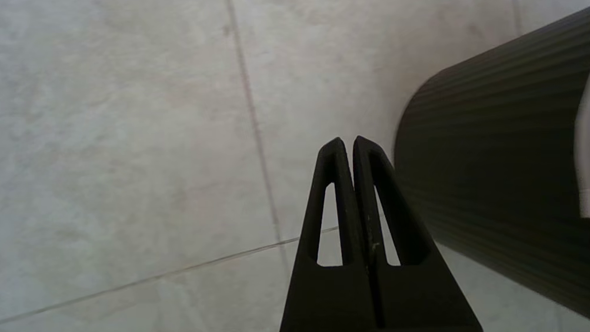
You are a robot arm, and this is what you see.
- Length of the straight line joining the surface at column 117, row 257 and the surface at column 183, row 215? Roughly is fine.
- 6 cm
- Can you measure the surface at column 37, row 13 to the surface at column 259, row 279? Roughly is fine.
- 28 cm
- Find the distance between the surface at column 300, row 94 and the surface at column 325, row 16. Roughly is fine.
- 8 cm
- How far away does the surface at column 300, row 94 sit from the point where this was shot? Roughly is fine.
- 36 cm
